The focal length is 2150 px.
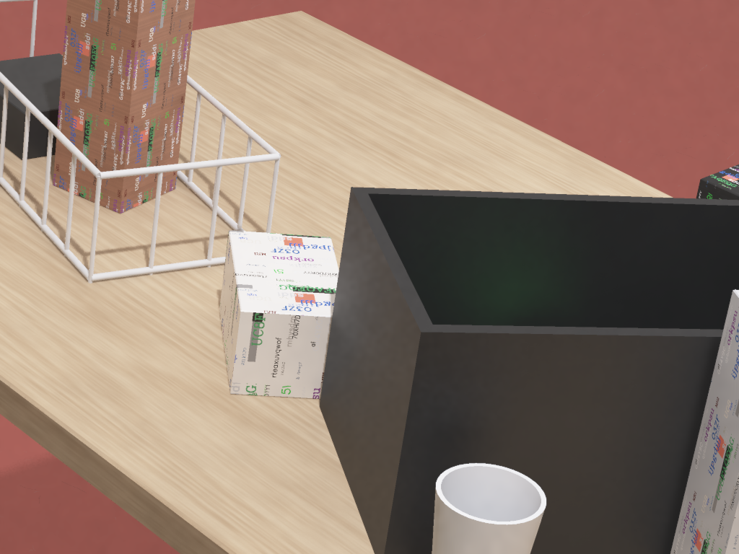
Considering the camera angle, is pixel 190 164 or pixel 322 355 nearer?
pixel 322 355

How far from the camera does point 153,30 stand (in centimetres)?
169.1

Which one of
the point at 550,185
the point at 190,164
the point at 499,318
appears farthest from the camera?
the point at 550,185

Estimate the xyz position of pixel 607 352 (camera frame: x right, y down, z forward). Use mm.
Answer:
(143, 45, 1297)

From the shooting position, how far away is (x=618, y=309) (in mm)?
1514

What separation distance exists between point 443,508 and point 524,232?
11.37 inches

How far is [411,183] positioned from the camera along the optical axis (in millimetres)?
1877

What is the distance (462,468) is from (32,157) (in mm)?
673

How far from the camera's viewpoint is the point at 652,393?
1.318m

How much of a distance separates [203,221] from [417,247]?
1.121ft

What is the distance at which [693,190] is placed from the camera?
4280 millimetres

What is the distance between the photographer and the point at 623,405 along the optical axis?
131.8 cm

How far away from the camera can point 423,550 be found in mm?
1336

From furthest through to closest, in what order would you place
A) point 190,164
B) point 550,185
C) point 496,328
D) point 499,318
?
point 550,185
point 190,164
point 499,318
point 496,328

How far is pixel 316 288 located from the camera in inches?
59.96

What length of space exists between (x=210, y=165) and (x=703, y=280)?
385 millimetres

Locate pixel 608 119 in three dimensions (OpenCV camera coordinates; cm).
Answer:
(50.7, -33.4, 456.6)

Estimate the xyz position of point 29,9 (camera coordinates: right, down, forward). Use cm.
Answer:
(-74.0, -58.1, 468.2)

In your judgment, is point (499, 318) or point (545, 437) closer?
point (545, 437)

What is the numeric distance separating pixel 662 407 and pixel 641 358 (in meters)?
0.040

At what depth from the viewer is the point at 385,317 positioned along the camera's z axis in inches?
52.82

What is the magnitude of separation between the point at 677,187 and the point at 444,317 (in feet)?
9.393
